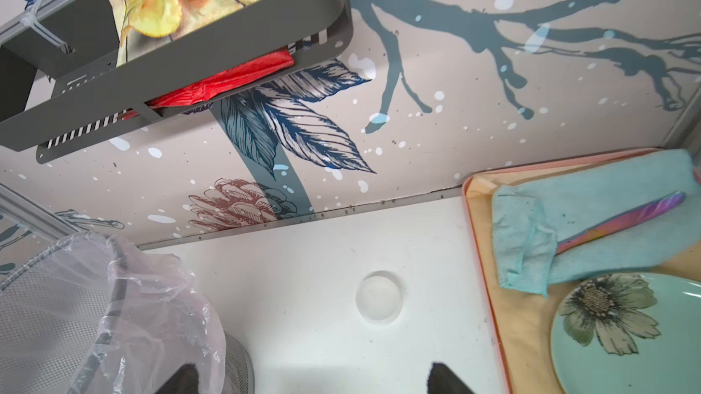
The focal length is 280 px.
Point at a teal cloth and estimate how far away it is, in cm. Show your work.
Location: (542, 211)
Opposite edges: (590, 168), (613, 271)
Apparent span = sqrt((613 - 590)**2 + (271 - 168)**2) = 106 px
Actual span ~ 14.2 cm
Distance from the camera = focal length * actual span / apparent span = 280 * 14.2 / 106 = 37.5 cm
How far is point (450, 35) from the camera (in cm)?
34.8
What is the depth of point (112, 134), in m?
0.302
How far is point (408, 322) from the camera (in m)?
0.399
